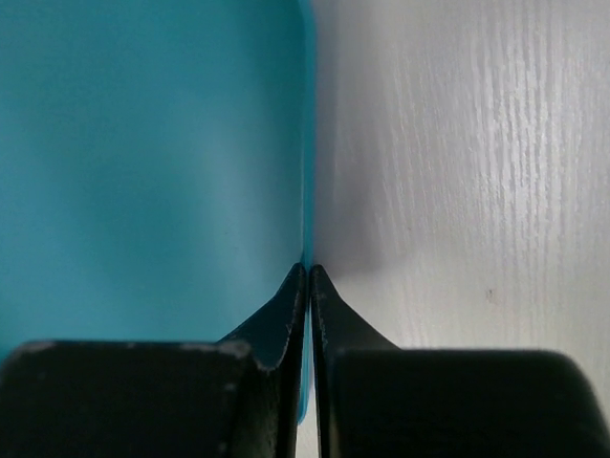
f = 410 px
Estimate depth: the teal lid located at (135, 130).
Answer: roughly 5.5 inches
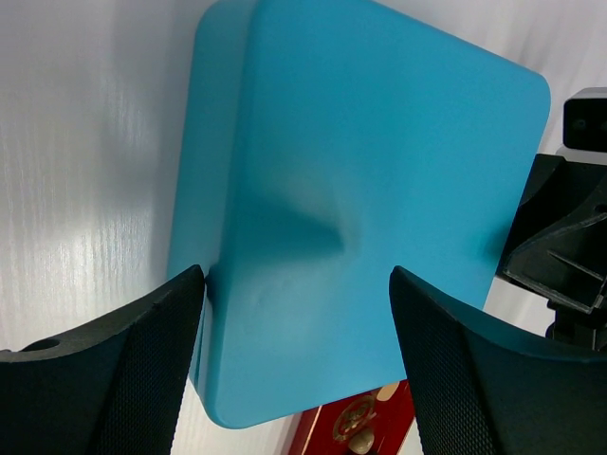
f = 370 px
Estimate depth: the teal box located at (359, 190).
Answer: roughly 6.1 inches
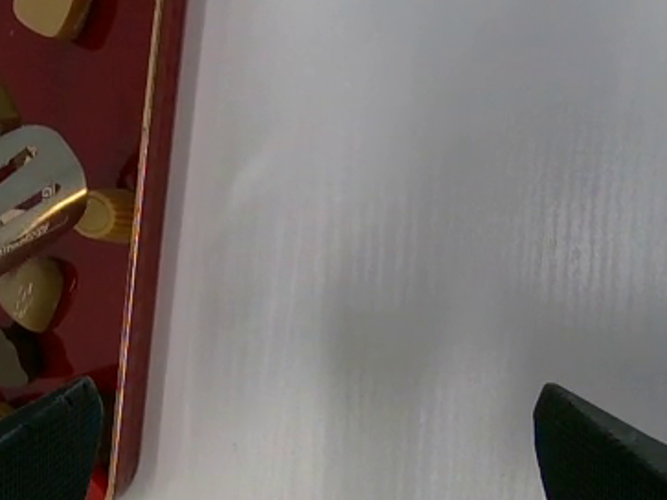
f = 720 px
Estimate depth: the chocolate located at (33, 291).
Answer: roughly 10.3 inches
